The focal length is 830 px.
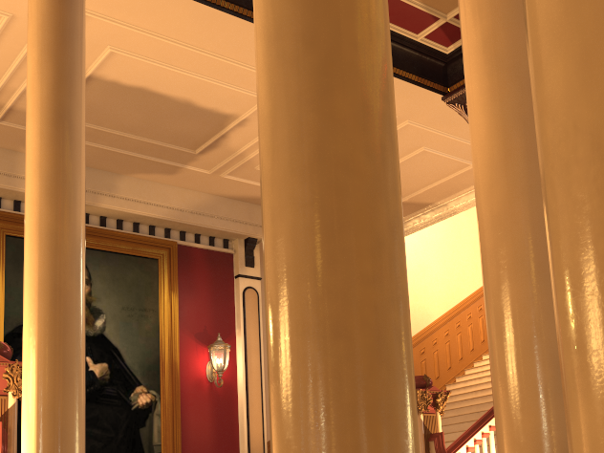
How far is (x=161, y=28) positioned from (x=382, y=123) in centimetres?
615

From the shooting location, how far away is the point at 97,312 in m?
10.3

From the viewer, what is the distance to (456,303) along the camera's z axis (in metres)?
14.8

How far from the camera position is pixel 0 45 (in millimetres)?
7953

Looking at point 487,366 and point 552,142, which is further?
point 487,366

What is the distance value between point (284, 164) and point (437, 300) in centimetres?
1281

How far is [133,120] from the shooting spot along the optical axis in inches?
370

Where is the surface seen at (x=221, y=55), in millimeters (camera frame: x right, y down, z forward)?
(-783, -1584, 8298)

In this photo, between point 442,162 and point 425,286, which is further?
point 425,286

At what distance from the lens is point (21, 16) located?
7.58 metres

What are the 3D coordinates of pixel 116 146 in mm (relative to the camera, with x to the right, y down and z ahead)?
(-2157, -894, 9957)

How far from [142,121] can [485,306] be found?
7.39 metres

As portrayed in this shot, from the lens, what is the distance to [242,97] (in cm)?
905

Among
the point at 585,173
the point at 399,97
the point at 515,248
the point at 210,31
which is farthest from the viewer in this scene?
the point at 399,97

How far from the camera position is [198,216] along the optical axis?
11.2 m

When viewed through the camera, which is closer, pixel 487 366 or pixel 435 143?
pixel 435 143

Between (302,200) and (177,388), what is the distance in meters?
9.02

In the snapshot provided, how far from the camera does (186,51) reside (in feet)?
26.9

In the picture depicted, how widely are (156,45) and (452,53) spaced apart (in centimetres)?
277

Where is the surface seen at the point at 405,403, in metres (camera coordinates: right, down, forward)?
(0.24, 0.40, 1.83)

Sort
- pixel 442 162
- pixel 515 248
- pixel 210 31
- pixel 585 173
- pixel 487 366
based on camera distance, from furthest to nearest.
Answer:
pixel 487 366 → pixel 442 162 → pixel 210 31 → pixel 515 248 → pixel 585 173

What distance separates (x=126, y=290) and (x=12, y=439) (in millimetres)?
5056

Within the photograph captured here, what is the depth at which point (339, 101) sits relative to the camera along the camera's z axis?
2017 millimetres
